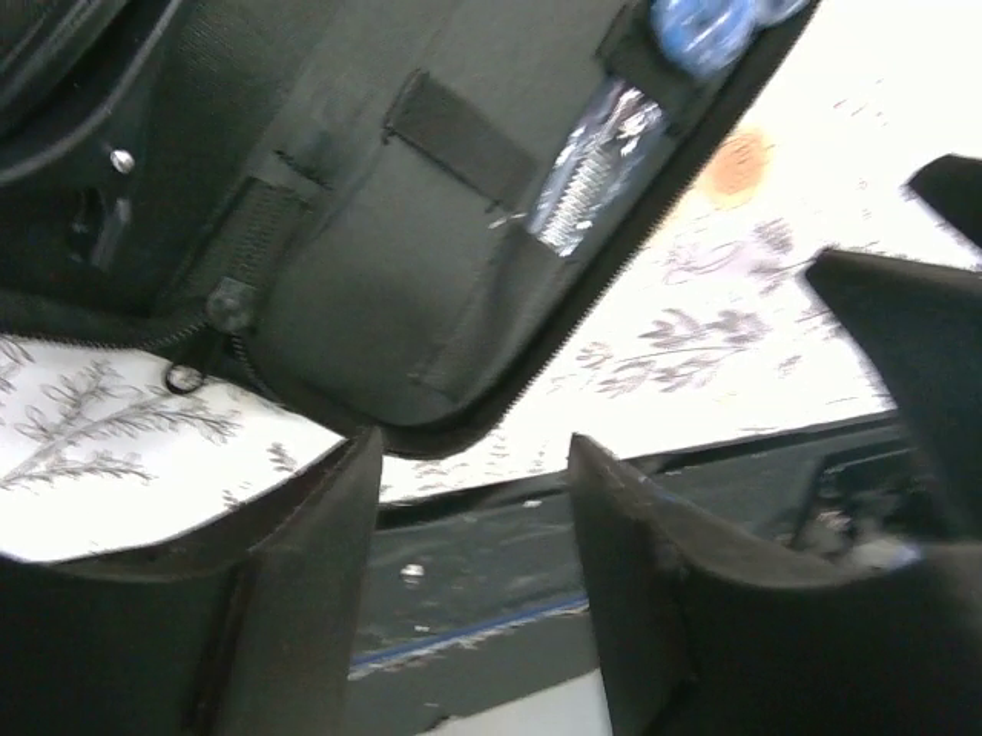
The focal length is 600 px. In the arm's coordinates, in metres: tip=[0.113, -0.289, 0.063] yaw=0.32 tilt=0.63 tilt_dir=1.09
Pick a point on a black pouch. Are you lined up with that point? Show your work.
Black pouch: at (281, 198)
Spot straight below the gripper: (414, 382)
Gap right in the image ≈ -0.032 m
Gap up in the image ≈ 0.057 m
Image right, in the arm's axes = (cos(yaw), sin(yaw)) = (cos(0.32), sin(0.32)) = (0.949, 0.315)
Image up, in the arm's axes = (-sin(yaw), cos(yaw)) = (-0.315, 0.949)
Move = gap right · image right + gap up · image up = -0.032 · (0.949, 0.315) + 0.057 · (-0.315, 0.949) = (-0.048, 0.044) m
Goal = tip + move = (0.113, -0.289) + (-0.048, 0.044) = (0.065, -0.245) m
Distance to move = √((-0.048)² + 0.044²) = 0.065 m
Lined up (within 0.02 m)? 0.065 ≥ 0.02, so no
